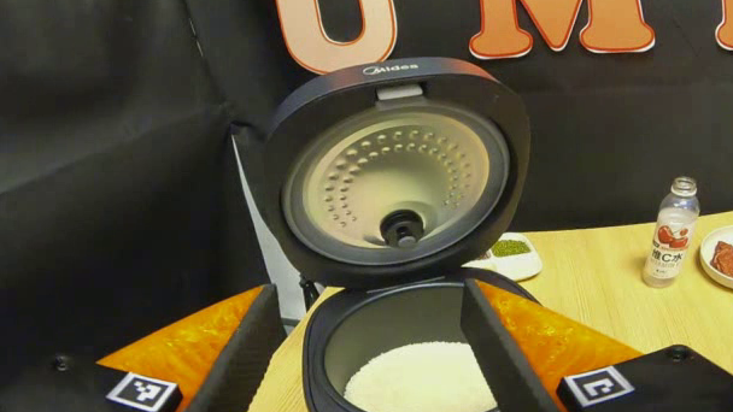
Identify the one closer to the camera: the surface at [59, 282] or the surface at [332, 386]. the surface at [332, 386]
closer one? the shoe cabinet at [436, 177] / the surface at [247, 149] no shoe cabinet visible
Point to a bottle. [669, 249]
How far into the scene is the surface at [516, 35], counting from the camera? I need it in cm. A rough figure will do. Don't use digits. sixty centimetres
